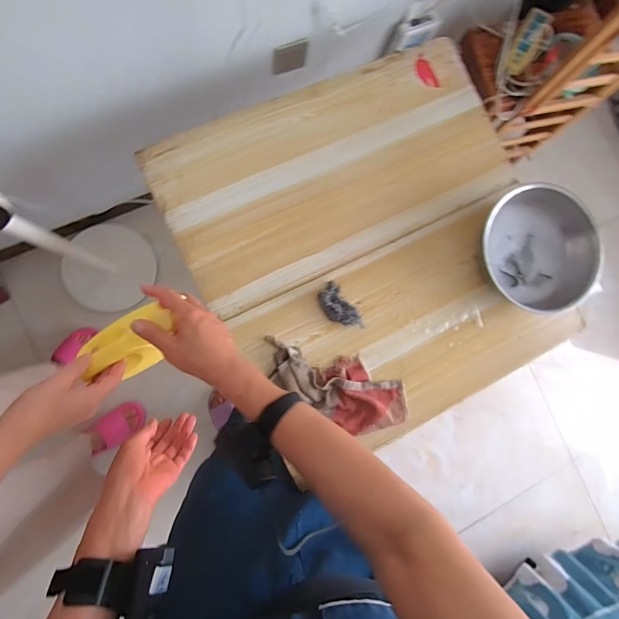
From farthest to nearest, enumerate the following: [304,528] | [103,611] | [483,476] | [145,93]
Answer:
[483,476] > [145,93] > [304,528] > [103,611]

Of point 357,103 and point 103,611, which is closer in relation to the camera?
point 103,611

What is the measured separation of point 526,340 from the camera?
853mm

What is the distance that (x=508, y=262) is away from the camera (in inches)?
32.61

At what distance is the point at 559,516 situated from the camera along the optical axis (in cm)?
135.4

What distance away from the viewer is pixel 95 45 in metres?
1.01

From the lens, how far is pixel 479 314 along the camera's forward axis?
83.3 centimetres

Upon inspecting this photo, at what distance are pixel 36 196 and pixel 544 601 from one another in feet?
6.55

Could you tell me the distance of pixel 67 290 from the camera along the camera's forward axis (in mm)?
1160

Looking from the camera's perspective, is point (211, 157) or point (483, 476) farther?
point (483, 476)

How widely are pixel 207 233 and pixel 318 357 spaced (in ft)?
1.15

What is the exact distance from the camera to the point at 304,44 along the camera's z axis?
2.793 feet

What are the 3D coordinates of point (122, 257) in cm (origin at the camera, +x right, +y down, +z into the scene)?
(-62.1, -17.3, 119.4)

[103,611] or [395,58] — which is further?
[395,58]

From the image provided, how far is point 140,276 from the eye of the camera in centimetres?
118.2

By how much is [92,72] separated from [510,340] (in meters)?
1.35

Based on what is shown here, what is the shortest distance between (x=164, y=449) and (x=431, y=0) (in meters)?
1.15

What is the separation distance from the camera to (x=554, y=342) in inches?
34.01

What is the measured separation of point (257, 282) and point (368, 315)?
25.1cm

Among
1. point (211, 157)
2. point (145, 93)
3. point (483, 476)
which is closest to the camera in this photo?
point (211, 157)

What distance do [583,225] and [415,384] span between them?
0.53 meters

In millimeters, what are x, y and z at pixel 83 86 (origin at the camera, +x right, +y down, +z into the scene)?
(-655, -644, 1043)

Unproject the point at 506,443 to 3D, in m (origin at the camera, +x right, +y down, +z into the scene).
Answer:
(0.747, 0.507, 1.365)
